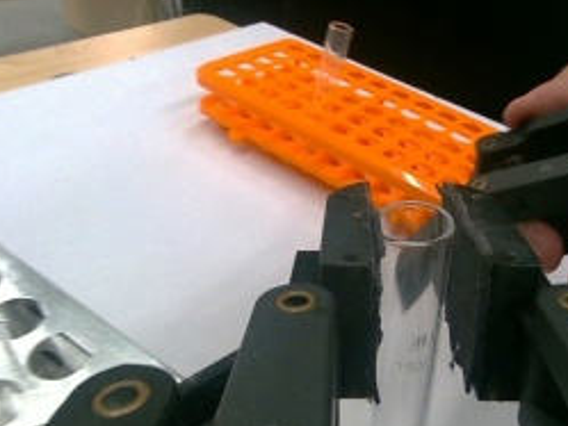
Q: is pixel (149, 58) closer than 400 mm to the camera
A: no
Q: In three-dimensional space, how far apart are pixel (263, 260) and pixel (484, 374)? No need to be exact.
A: about 238 mm
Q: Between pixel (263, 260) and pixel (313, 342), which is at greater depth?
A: pixel (263, 260)
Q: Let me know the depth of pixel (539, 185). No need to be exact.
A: about 155 mm
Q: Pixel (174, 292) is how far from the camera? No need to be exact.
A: about 288 mm
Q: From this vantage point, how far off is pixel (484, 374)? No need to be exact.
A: about 79 mm
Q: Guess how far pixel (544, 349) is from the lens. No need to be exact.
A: about 66 mm
